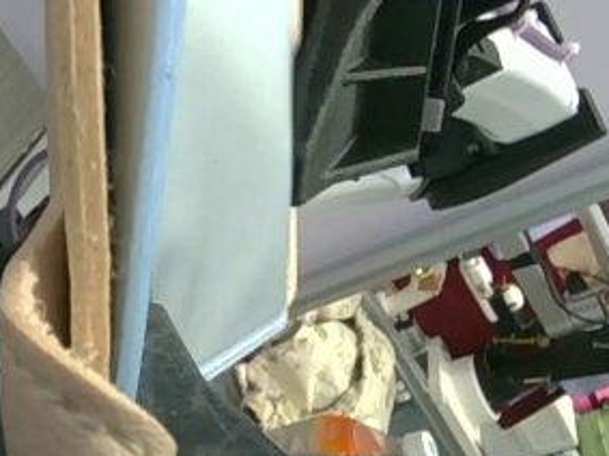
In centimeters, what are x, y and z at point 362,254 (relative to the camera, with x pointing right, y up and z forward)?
(5.4, -2.6, 97.3)

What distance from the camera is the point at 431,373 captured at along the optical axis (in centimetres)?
158.6

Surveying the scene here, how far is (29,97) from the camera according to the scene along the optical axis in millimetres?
849

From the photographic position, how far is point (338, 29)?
210mm

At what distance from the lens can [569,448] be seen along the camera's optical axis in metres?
4.736

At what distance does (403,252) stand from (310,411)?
0.674ft

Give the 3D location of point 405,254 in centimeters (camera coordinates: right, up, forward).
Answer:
(9.4, -2.5, 95.4)

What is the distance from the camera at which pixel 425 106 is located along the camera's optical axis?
0.259 meters

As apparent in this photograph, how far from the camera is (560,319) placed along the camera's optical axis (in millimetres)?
1123

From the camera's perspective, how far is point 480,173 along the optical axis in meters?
0.654

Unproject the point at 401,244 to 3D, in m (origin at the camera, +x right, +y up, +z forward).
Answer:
(0.090, -0.015, 0.962)

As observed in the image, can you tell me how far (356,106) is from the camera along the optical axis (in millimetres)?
245

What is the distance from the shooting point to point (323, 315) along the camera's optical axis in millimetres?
1051
